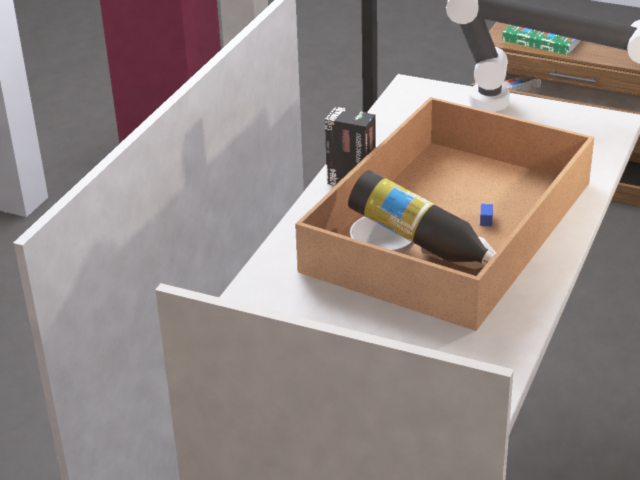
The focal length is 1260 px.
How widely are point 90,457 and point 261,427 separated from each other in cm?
58.1

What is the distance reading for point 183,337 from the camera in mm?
2312

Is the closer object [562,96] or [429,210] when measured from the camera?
[429,210]

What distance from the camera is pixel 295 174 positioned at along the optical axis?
355.2 cm

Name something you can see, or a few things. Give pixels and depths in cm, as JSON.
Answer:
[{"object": "block", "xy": [486, 215], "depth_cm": 267.2}, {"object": "box", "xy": [347, 141], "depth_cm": 276.4}]

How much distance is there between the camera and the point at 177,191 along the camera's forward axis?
289.6 cm

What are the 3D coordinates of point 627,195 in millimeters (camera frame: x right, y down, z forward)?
(1030, -149, 4228)

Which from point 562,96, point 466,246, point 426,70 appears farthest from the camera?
point 426,70

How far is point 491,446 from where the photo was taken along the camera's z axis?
2.150m

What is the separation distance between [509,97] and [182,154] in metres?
0.834

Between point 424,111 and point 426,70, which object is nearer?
point 424,111

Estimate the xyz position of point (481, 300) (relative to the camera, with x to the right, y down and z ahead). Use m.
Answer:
(0.305, 0.114, 2.381)

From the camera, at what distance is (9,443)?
3393mm

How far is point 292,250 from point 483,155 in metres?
0.564

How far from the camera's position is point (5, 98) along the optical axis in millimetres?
4050

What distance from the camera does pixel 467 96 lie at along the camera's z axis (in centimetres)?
317.5

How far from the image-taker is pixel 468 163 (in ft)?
9.526

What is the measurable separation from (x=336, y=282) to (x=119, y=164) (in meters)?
0.519
